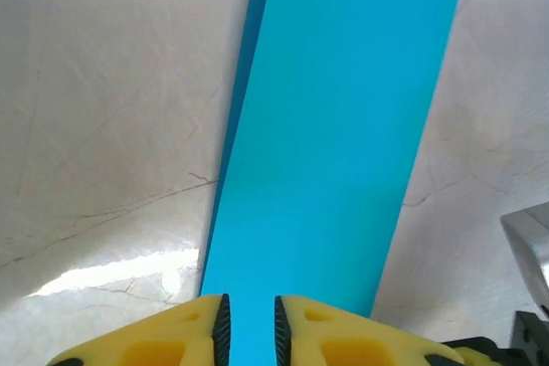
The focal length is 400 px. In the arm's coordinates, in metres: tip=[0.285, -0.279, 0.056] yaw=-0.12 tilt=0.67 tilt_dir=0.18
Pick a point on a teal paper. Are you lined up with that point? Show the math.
Teal paper: pixel (358, 14)
Where the gripper would land if lowered vertically: (178, 256)
Gap right in the image ~ 0.072 m
Gap up in the image ~ 0.073 m
Image right, in the arm's axes = (cos(yaw), sin(yaw)) = (cos(-0.12), sin(-0.12)) = (0.993, -0.120)
Image up, in the arm's axes = (-sin(yaw), cos(yaw)) = (0.120, 0.993)
Move = gap right * image right + gap up * image up = 0.072 * (0.993, -0.120) + 0.073 * (0.120, 0.993) = (0.080, 0.064) m
New position = tip + move = (0.285, -0.279) + (0.080, 0.064) = (0.365, -0.215) m
Length of the move = sqrt(0.080**2 + 0.064**2) = 0.102 m
Lined up (within 0.02 m)? 0.102 >= 0.02, so no
